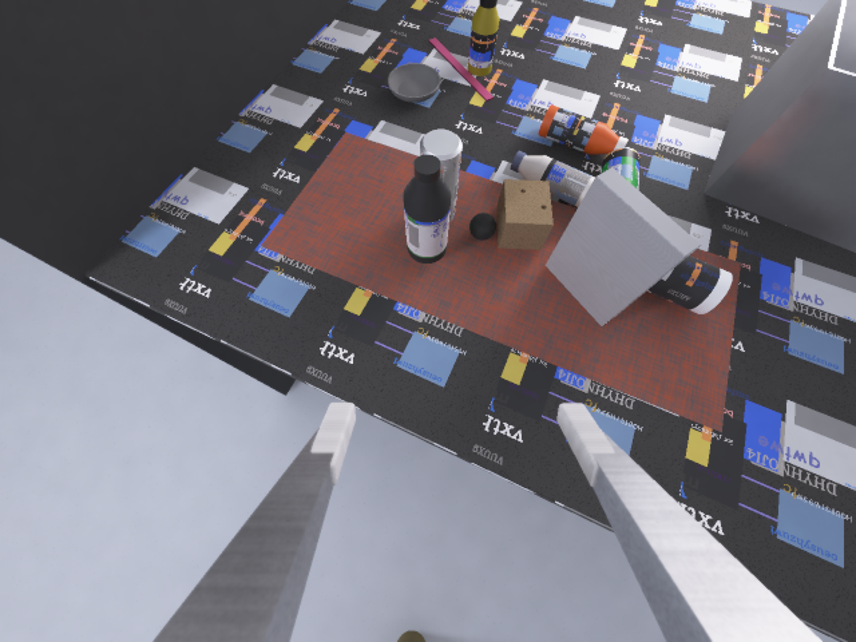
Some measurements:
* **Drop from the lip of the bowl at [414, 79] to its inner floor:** 19 mm
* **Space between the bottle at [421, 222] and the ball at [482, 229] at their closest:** 36 mm
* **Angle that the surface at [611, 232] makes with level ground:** 90 deg
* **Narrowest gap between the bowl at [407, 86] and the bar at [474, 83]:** 59 mm
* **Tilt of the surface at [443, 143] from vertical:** 90 deg
